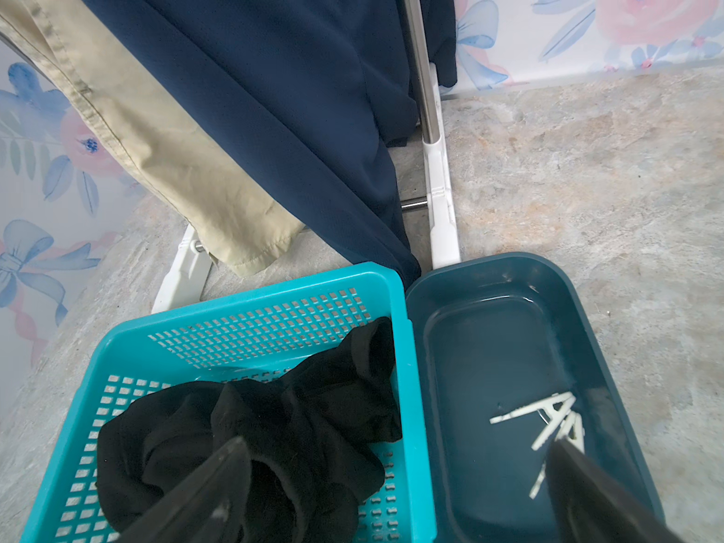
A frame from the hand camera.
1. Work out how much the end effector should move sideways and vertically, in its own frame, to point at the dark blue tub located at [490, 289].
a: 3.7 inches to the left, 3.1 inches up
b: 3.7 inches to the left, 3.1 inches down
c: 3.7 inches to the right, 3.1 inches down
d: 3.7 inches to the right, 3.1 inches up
c
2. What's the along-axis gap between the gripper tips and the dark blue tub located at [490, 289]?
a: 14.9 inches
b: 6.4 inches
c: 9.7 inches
c
